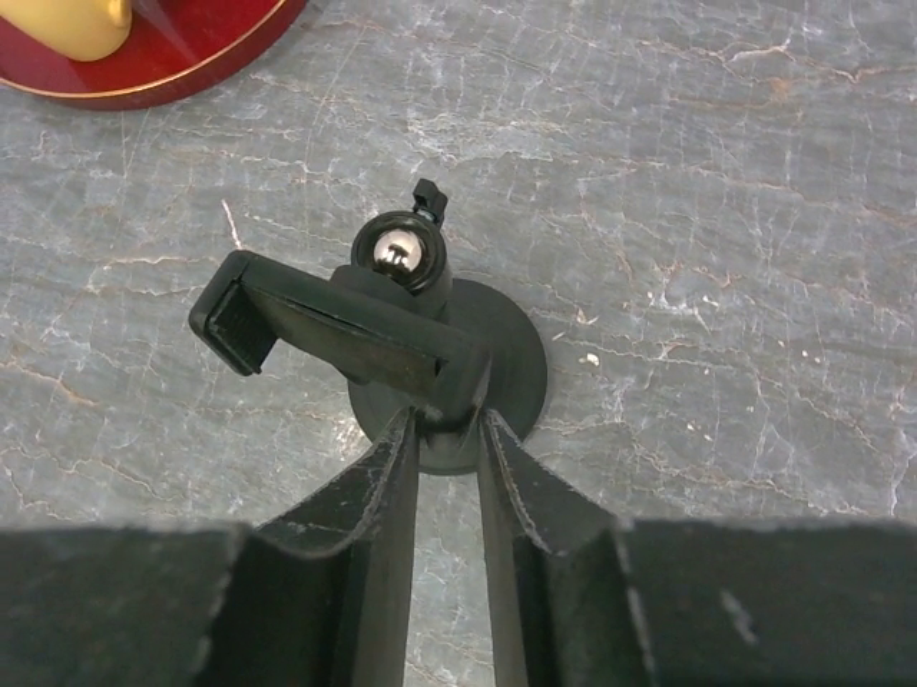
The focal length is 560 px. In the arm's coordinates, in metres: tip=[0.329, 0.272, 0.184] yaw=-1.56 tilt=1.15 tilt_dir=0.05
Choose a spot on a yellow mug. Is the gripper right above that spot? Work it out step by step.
Yellow mug: pixel (83, 29)
Where the gripper would land: (448, 422)
Error right in the picture ≈ -0.255 m
Error up in the picture ≈ 0.285 m
Picture right, in the arm's axes = (cos(yaw), sin(yaw)) = (cos(-1.56), sin(-1.56)) = (0.011, -1.000)
Picture up, in the arm's axes = (-sin(yaw), cos(yaw)) = (1.000, 0.011)
Move = error right × picture right + error up × picture up = -0.255 × (0.011, -1.000) + 0.285 × (1.000, 0.011) = (0.282, 0.258) m
New position = tip + move = (0.329, 0.272) + (0.282, 0.258) = (0.611, 0.530) m
Distance to move = √(0.282² + 0.258²) = 0.382 m
Lined up (within 0.02 m)? 0.382 ≥ 0.02, so no
